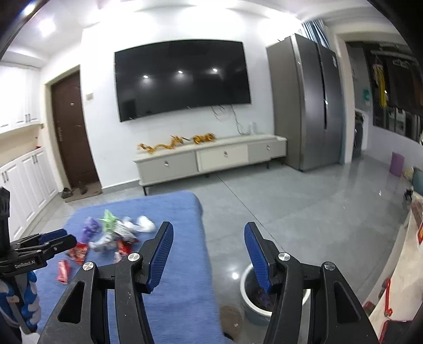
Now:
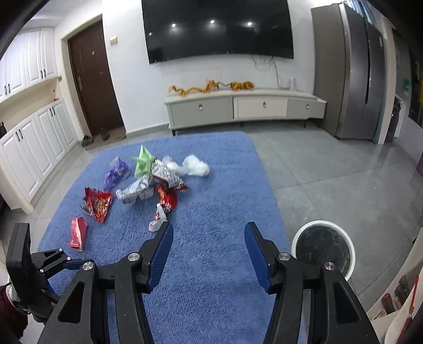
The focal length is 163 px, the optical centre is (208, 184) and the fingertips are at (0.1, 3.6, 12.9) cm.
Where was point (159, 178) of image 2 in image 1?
[119, 234]
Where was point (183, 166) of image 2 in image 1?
[138, 225]
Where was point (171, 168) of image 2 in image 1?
[128, 227]
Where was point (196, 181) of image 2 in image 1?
[146, 235]
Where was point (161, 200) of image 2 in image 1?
[120, 250]
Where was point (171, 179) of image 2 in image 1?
[127, 235]
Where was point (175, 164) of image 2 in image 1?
[131, 223]
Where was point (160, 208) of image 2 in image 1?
[118, 255]
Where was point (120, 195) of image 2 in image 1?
[92, 246]
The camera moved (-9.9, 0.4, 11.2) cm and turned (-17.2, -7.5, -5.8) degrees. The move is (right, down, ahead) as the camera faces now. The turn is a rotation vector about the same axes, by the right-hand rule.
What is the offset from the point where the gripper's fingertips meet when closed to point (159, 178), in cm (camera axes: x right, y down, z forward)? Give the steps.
In image 1: (119, 234)
Lens distortion: too large to triangulate
Depth ≈ 30.0 cm
Right of the camera ≈ -9.5 cm
Down from the camera ≈ -1.0 cm
Offset = (right, down, depth) - fingertips = (-9.5, -1.0, 30.0) - (0.1, 3.6, 12.9) = (-9.6, -4.6, 17.1) cm
Between the fingers? no
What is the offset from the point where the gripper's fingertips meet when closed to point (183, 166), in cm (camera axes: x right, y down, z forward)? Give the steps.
In image 1: (138, 225)
Lens distortion: too large to triangulate
Depth ≈ 35.3 cm
Right of the camera = (x - centre x) * depth / focal length = (183 - 208) * 35.3 / 163 = -5.4 cm
Down from the camera = (y - centre y) * depth / focal length = (166 - 184) * 35.3 / 163 = -3.9 cm
Offset = (right, down, depth) - fingertips = (-5.4, -3.9, 35.3) - (0.1, 3.6, 12.9) = (-5.5, -7.5, 22.4) cm
Between the fingers? no
